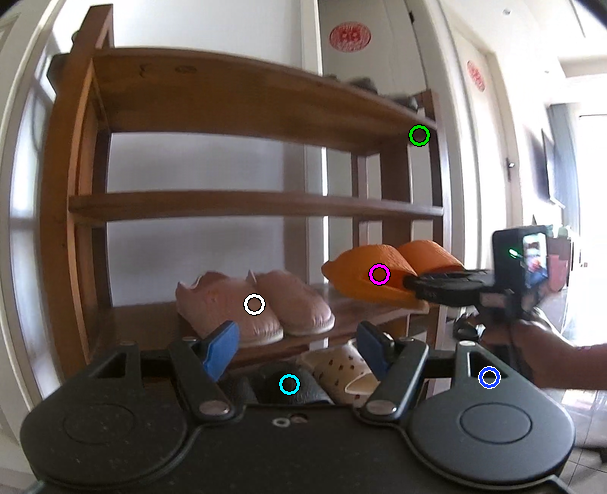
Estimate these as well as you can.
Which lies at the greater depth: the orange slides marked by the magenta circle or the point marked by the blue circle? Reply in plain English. Seen from the camera, of the orange slides marked by the magenta circle and the point marked by the blue circle the further one is the orange slides marked by the magenta circle.
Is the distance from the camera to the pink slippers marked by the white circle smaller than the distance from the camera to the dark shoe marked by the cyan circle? yes
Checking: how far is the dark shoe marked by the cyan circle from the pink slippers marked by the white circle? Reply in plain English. A string stretched from the dark shoe marked by the cyan circle to the pink slippers marked by the white circle would measure 16.1 cm.
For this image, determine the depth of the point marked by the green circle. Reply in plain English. The point marked by the green circle lies at roughly 58.1 cm from the camera.
